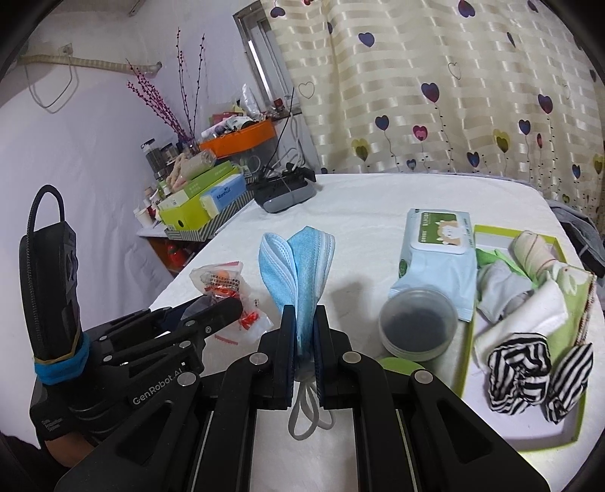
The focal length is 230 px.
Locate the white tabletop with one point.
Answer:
(359, 212)

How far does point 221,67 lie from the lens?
0.705 meters

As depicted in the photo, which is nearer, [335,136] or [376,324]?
[376,324]

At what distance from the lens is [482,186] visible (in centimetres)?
37.7

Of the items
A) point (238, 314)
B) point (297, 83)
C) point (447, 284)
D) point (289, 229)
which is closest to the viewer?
point (238, 314)

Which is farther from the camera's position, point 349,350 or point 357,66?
point 357,66

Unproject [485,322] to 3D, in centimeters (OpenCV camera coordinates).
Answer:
(19.5, 7.3, 18.0)

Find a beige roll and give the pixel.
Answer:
[533,249]

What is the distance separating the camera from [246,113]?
777 millimetres

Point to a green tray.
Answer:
[567,441]

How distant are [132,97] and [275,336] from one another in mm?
1317

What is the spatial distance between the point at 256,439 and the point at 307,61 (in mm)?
791

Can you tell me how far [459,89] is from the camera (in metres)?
0.390

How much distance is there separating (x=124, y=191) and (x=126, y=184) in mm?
35

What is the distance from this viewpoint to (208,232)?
0.578 metres

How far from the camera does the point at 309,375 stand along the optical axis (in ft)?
0.330

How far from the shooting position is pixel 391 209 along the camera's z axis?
1.345 ft

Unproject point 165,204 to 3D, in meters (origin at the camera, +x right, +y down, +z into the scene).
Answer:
(-0.398, -0.145, 0.595)

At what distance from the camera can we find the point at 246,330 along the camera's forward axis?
7.17 inches

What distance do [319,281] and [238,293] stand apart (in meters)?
0.084
